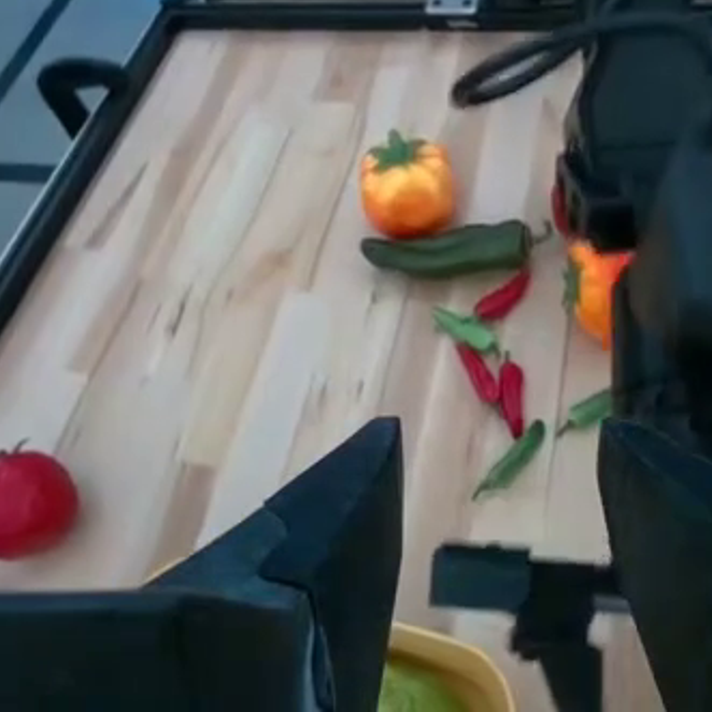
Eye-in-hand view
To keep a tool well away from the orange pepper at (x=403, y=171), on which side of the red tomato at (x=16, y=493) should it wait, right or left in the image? Left
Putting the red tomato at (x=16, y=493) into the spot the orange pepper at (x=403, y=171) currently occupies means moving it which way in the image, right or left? Right
